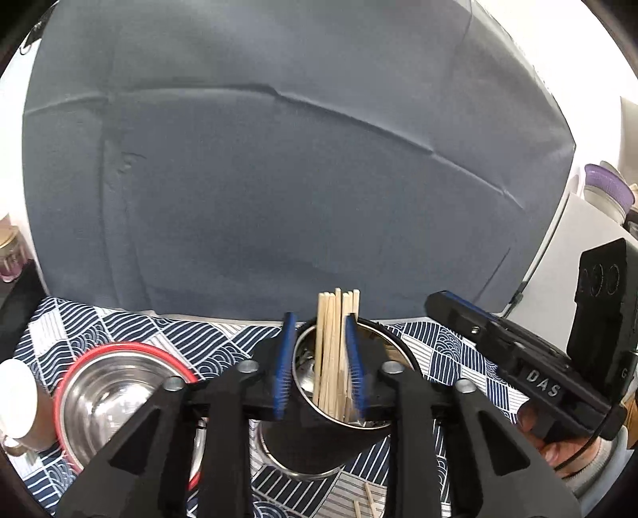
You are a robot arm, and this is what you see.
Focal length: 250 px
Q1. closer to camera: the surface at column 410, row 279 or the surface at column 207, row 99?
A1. The surface at column 207, row 99.

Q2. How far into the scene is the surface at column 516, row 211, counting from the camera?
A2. 39.1 centimeters.

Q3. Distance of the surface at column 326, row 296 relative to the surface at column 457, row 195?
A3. 28.5 centimeters.

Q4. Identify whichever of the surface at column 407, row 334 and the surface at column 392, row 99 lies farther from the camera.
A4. The surface at column 407, row 334.

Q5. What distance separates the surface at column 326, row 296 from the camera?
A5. 18.6 centimeters.

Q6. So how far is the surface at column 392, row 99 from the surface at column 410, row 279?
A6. 29.1 centimeters.

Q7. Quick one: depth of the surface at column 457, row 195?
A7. 32.8 centimeters.

